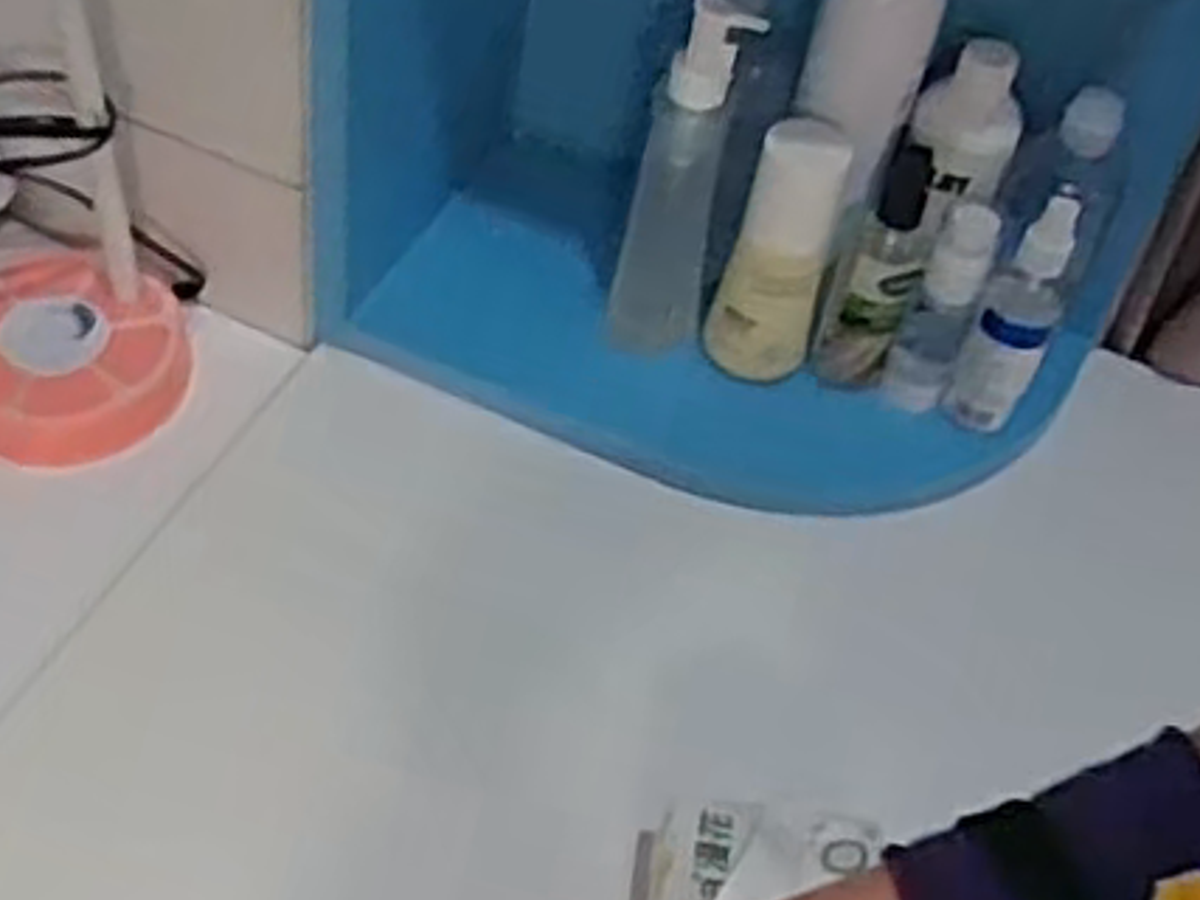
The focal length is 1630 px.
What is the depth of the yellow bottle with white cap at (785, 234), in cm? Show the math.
Opposite edges: (823, 122), (738, 382)
Physical span ~ 13.9 cm
Apparent span = sqrt((823 - 738)**2 + (382 - 122)**2) = 274 px
Distance = focal length * physical span / apparent span = 1630 * 13.9 / 274 = 82.7 cm
